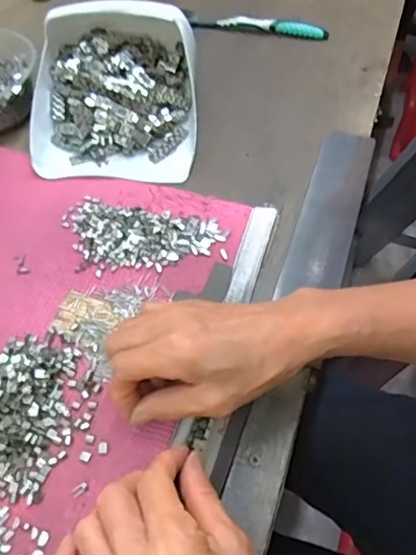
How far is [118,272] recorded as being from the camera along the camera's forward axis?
433 millimetres

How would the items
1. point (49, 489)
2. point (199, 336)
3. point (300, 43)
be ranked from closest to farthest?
point (199, 336)
point (49, 489)
point (300, 43)

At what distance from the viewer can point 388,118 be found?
5.013 feet

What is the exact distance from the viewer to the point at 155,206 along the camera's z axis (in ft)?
1.540

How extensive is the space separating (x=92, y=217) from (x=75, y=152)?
84 millimetres

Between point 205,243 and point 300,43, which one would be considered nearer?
point 205,243

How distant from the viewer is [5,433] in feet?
1.180

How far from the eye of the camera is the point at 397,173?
917mm

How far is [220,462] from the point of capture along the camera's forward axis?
348mm

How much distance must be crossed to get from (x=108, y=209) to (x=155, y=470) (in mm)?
238

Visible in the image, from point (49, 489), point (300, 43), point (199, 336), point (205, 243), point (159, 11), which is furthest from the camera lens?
point (300, 43)

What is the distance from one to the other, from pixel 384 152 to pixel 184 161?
1.177 meters

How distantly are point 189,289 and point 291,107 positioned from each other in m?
0.249

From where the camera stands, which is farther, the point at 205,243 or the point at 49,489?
the point at 205,243

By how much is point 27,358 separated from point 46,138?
22.7cm

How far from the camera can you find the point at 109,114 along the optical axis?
0.499 metres

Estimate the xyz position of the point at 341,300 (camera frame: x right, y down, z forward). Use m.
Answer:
(0.085, 0.015, 0.338)

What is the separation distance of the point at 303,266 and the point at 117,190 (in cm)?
18.1

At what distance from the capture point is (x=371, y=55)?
1.895 ft

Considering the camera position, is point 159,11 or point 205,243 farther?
point 159,11

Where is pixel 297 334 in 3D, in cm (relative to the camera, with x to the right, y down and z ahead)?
(5.4, 3.4, 31.9)

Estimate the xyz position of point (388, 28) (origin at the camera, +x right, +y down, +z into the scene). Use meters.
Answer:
(0.212, -0.293, 0.599)

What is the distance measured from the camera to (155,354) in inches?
12.30
